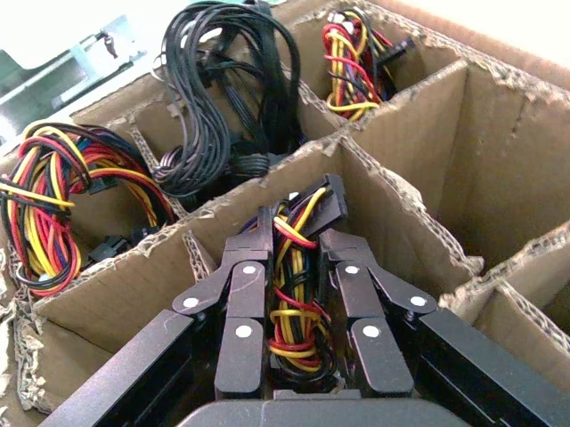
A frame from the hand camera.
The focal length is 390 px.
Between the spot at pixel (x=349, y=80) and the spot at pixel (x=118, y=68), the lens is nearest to the spot at pixel (x=349, y=80).
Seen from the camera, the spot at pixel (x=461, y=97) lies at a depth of 212 mm.
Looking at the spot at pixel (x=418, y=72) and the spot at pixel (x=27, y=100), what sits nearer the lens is the spot at pixel (x=418, y=72).
